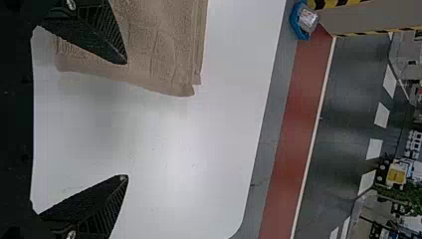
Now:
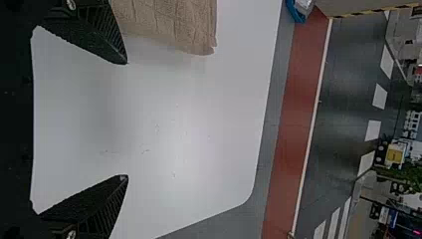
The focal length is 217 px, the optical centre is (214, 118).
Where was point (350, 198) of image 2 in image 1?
[350, 218]
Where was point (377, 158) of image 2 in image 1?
[378, 178]
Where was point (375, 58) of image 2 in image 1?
[378, 77]
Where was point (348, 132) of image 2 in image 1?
[349, 150]
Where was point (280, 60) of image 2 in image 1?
[282, 75]
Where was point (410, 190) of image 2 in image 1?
[411, 212]
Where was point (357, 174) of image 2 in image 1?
[358, 193]
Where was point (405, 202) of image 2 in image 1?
[406, 224]
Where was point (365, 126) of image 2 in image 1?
[367, 145]
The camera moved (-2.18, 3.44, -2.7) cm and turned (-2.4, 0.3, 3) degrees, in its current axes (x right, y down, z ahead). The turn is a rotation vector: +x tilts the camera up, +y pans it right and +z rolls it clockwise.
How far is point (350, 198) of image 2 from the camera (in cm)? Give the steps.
In image 1: (350, 218)
Lens distortion: small
With the camera's turn undone = (350, 218) rotated by (2.4, -0.3, -3) degrees = (351, 200)
Shift in y = 200 − 198 = 2 px, too small to triangulate
Estimated depth ≈ 557.4 cm
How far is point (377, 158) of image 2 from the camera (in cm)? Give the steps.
In image 1: (378, 178)
Lens distortion: small
With the camera's turn undone = (378, 178) rotated by (2.4, -0.3, -3) degrees = (377, 160)
Shift in y = 160 − 158 = 2 px, too small to triangulate
Estimated depth ≈ 733.1 cm
